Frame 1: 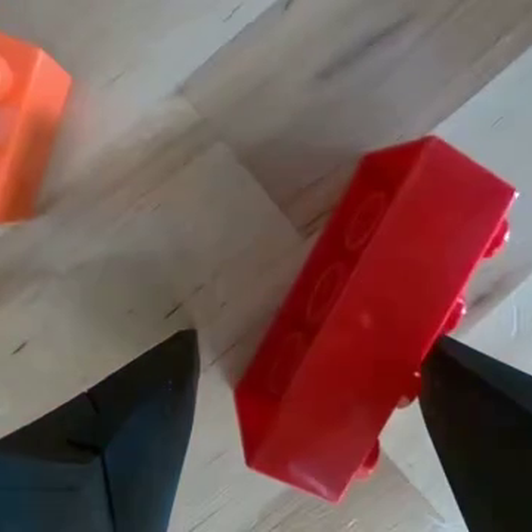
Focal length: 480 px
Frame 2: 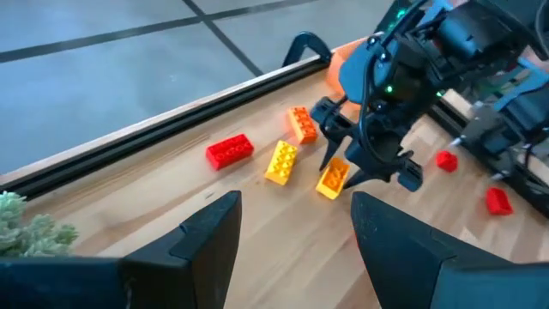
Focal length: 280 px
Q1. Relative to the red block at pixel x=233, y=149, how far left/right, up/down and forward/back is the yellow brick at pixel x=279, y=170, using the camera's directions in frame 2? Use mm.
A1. 66 millimeters to the right, 30 millimeters down, 3 millimeters forward

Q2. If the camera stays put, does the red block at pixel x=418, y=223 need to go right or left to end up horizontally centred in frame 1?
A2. Left

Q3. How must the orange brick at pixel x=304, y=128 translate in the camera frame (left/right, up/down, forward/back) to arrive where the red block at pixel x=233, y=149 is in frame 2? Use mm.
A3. 109 millimeters to the left, 38 millimeters down, 66 millimeters back

